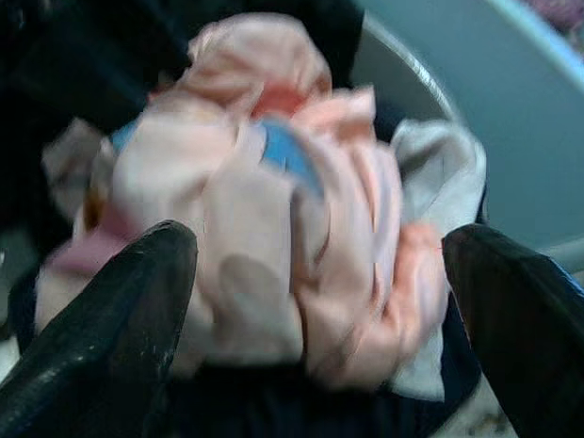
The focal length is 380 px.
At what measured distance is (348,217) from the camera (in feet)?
0.54

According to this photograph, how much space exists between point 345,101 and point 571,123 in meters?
0.18

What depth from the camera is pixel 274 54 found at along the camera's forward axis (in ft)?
0.77

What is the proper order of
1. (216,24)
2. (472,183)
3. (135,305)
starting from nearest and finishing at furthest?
1. (135,305)
2. (472,183)
3. (216,24)

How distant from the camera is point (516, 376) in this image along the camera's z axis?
74 mm

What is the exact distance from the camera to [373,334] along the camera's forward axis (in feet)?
0.54

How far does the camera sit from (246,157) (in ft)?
0.49

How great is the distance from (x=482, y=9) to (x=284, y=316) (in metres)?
0.27

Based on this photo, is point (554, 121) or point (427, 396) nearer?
point (427, 396)

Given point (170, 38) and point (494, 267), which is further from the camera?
point (170, 38)

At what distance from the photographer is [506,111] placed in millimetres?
292

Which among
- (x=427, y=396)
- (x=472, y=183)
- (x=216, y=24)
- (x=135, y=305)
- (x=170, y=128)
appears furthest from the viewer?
(x=216, y=24)

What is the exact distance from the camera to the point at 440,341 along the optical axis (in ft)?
0.63

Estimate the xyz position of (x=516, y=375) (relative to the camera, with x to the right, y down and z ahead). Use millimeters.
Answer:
(45, 31, 74)

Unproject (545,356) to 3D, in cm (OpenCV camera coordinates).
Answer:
(4.4, 2.4, 6.5)

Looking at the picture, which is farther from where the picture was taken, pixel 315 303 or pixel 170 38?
pixel 170 38

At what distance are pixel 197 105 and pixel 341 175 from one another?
87mm

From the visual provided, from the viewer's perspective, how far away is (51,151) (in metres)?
0.19

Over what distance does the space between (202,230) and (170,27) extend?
111 mm

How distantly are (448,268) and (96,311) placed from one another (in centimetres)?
8.8

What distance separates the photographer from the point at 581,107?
0.26 metres

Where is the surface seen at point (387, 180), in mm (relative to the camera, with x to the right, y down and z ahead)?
(52, -21, 204)

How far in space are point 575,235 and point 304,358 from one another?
26.7cm
